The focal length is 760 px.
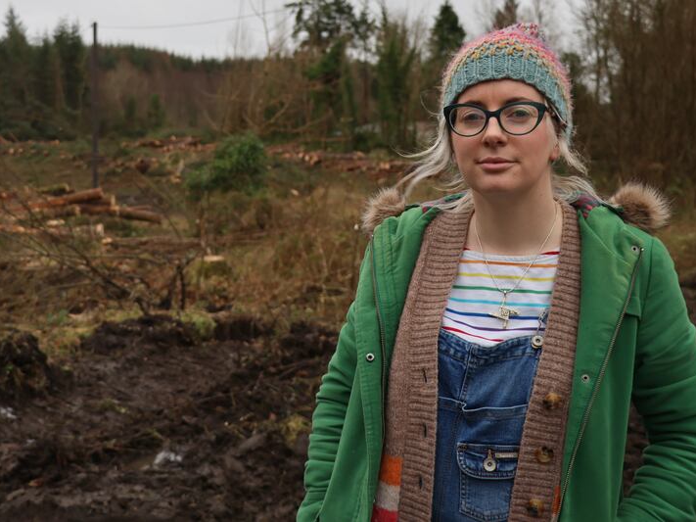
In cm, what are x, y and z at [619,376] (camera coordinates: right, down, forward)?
(56, 24, 157)

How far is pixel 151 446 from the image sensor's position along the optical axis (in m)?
4.99

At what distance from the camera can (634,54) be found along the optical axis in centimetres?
1346

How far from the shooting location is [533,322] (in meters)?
1.65

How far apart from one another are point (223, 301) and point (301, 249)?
1158mm

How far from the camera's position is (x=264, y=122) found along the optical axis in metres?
17.6

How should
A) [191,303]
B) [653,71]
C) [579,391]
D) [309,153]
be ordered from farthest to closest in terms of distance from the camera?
[309,153] → [653,71] → [191,303] → [579,391]

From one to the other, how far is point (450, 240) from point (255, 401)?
4.01 m

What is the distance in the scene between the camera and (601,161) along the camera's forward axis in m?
14.0

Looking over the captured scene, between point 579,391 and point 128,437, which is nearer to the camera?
point 579,391

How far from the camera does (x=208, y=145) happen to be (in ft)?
88.0

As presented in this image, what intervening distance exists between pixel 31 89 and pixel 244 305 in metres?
32.0

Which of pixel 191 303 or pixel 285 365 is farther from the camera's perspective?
pixel 191 303

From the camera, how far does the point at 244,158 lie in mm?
13540

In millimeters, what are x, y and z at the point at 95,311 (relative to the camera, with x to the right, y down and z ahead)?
(-2636, 531, 7900)

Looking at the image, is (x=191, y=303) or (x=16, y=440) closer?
(x=16, y=440)

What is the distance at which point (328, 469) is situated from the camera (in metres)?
1.81

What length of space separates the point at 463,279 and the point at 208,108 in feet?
136

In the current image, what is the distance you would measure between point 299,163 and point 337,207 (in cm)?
928

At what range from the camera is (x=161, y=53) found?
207ft

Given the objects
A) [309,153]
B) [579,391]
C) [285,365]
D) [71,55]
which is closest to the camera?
[579,391]

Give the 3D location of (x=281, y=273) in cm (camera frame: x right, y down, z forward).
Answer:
(-80, 15, 912)

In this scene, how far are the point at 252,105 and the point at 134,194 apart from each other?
510 cm
